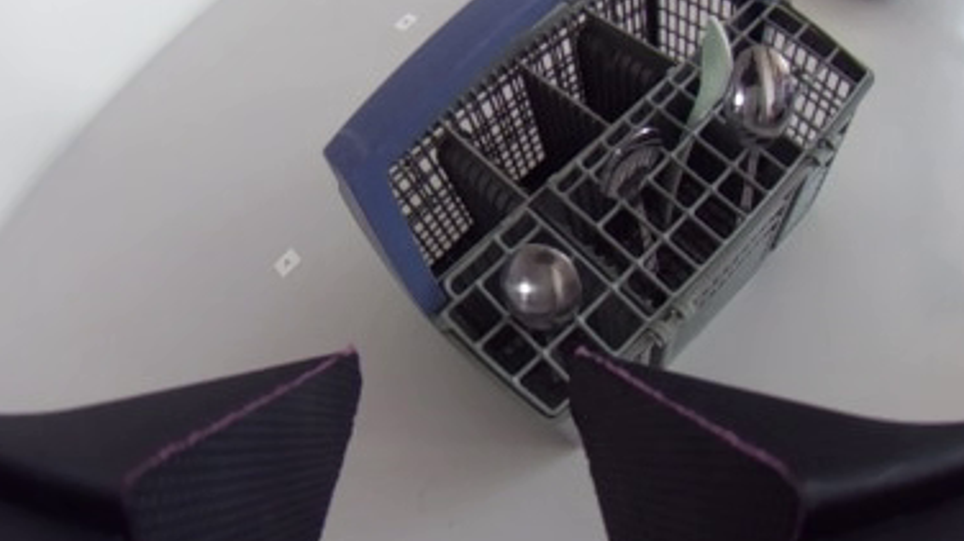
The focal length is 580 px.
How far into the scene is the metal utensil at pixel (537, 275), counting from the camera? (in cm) ~21 centimetres.
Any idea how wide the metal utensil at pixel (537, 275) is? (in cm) ~3 centimetres.
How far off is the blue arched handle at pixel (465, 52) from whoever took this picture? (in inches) ~6 inches.
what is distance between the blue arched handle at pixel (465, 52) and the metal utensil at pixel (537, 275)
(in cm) ~9 centimetres.
